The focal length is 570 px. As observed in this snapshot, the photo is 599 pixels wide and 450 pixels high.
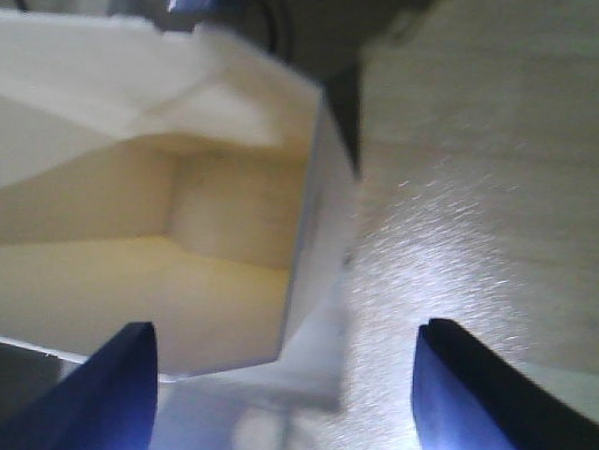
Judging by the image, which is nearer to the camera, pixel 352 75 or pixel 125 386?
pixel 125 386

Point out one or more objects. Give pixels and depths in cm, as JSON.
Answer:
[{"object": "bin", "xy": [152, 228], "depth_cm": 73.6}]

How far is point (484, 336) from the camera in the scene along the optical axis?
71.7 cm

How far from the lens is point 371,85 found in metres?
0.76

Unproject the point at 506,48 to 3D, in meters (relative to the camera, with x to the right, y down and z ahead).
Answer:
(0.259, -0.220, 0.723)

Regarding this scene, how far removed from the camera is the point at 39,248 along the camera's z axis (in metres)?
0.51

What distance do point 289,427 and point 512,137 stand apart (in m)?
0.47

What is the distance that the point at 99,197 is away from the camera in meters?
0.60

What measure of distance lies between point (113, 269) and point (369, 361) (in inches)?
13.96

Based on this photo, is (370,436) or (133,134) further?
(370,436)

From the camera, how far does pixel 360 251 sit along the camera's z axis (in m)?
0.75

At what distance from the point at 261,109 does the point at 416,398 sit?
14.40 inches

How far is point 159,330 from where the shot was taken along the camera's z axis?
0.44m

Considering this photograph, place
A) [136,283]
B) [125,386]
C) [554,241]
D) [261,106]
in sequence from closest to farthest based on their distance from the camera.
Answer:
[125,386], [261,106], [136,283], [554,241]

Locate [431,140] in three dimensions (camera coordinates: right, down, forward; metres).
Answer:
(0.170, -0.108, 0.737)

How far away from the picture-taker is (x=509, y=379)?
94mm

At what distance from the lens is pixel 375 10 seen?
755 millimetres

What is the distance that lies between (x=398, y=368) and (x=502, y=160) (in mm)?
294
